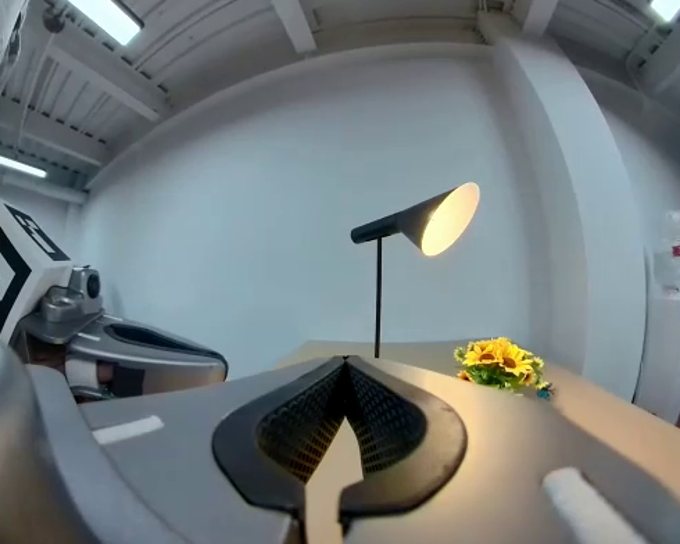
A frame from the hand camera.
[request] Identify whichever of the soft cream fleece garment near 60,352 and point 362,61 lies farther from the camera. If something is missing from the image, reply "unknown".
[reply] unknown
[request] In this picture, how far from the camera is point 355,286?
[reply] roughly 103.9 cm
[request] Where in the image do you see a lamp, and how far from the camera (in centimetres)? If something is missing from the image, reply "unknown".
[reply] 422,222, 31.6 cm
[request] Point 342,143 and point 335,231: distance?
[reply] roughly 51.9 cm
